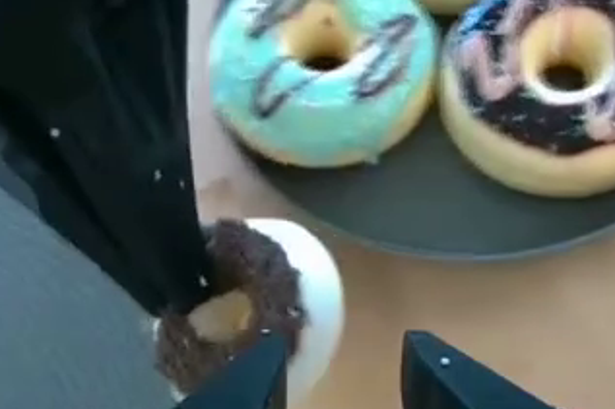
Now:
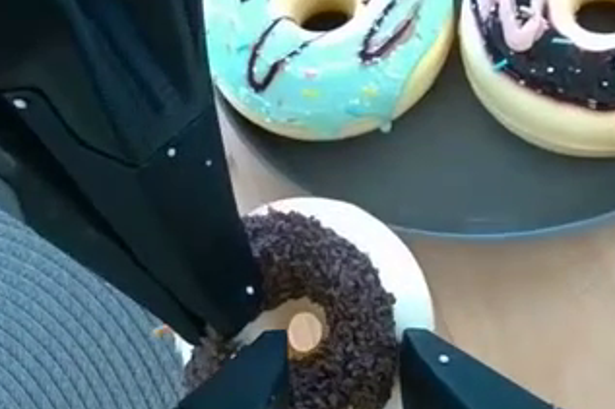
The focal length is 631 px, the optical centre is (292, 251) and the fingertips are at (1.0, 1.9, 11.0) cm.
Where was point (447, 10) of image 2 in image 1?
[431, 61]
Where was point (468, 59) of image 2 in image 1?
[447, 104]
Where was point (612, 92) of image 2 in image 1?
[568, 140]
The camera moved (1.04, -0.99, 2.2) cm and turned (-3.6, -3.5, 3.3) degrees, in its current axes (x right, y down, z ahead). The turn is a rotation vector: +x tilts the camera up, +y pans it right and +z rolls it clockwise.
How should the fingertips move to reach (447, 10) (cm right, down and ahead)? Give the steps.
In image 1: (431, 61)
Lens distortion: small, but there's too little parallax to triangulate reliably
Depth by eye ≈ 19.2 cm
Right of the camera = (x - centre x) · depth / focal length = (447 - 292) · 19.2 / 631 = 4.7 cm
Down from the camera = (y - centre y) · depth / focal length = (10 - 251) · 19.2 / 631 = -7.3 cm
From the fingertips = (right, down, depth) - fingertips = (4.7, -7.3, 19.2) - (1.0, 1.9, 11.0) = (3.7, -9.2, 8.2) cm
Between the fingers? no
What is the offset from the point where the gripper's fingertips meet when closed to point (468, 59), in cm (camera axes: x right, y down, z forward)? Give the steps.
In image 1: (447, 104)
Lens distortion: small
With the camera's turn undone = (447, 104) rotated by (3.6, 3.5, -3.3) degrees = (481, 48)
Parallax in x = 481 - 468 = 13 px
Pixels from centre = 481 - 292 = 189 px
Depth = (focal length · move right - pixels from centre · move ahead) / parallax = (631 · 1.04 - 189 · 2.2) / 13 = (656.24 - 415.8) / 13 = 240.44 / 13 = 18.5 cm
Right of the camera = (x - centre x) · depth / focal length = (468 - 292) · 18.5 / 631 = 5.2 cm
Down from the camera = (y - centre y) · depth / focal length = (59 - 251) · 18.5 / 631 = -5.6 cm
From the fingertips = (right, down, depth) - fingertips = (5.2, -5.6, 18.5) - (1.0, 1.9, 11.0) = (4.2, -7.5, 7.5) cm
Between the fingers? no
